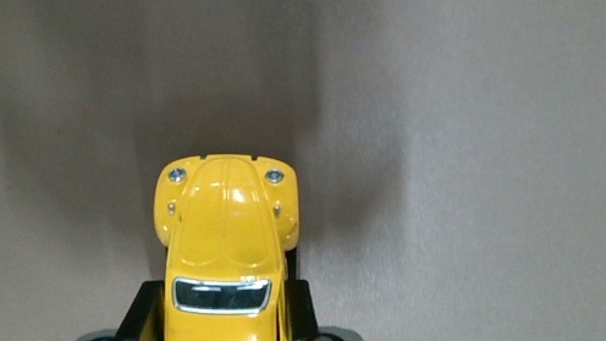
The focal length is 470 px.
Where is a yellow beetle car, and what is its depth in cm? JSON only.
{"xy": [225, 208], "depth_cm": 13.7}
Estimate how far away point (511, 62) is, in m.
0.154
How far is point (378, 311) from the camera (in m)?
0.171
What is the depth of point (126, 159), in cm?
16.9
